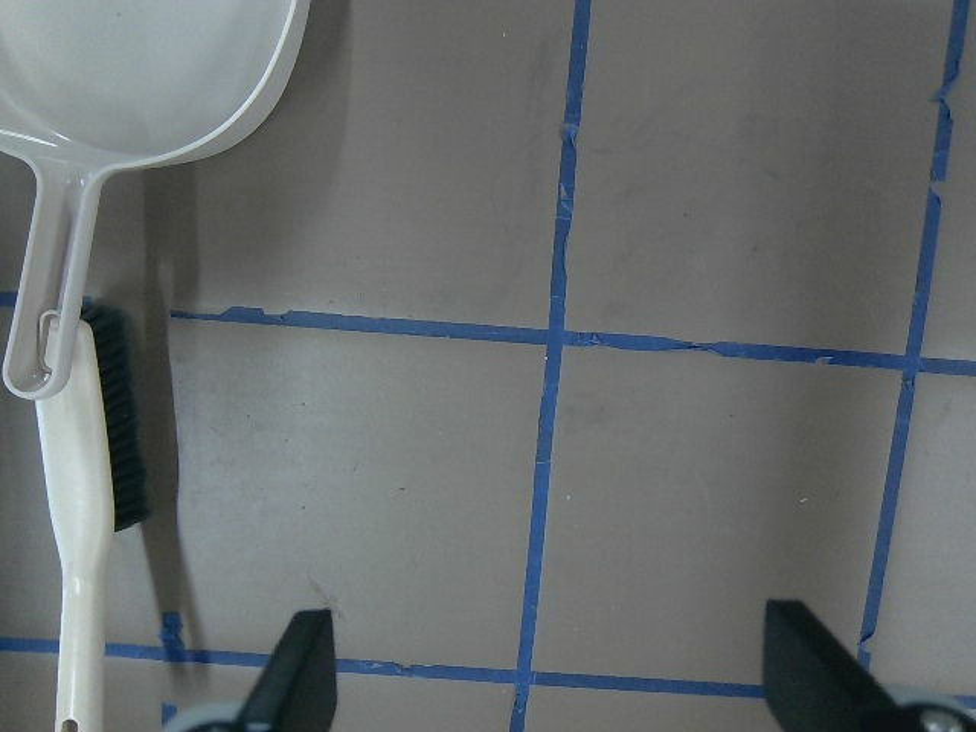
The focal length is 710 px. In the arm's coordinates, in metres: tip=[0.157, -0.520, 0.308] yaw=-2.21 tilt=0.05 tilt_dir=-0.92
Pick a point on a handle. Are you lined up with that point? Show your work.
Handle: at (66, 206)
Spot straight below the gripper: (504, 423)
Offset right in the image ≈ -0.235 m
Offset up in the image ≈ 0.135 m
Image right, in the arm's axes = (cos(yaw), sin(yaw)) = (cos(-2.21), sin(-2.21)) = (-0.597, -0.803)
Image up, in the arm's axes = (-sin(yaw), cos(yaw)) = (0.803, -0.597)
Move = offset right × image right + offset up × image up = -0.235 × (-0.597, -0.803) + 0.135 × (0.803, -0.597) = (0.249, 0.108) m
New position = tip + move = (0.157, -0.520) + (0.249, 0.108) = (0.406, -0.412) m
Length of the move = √(0.249² + 0.108²) = 0.271 m
Lined up (within 0.02 m)? 0.271 ≥ 0.02, so no
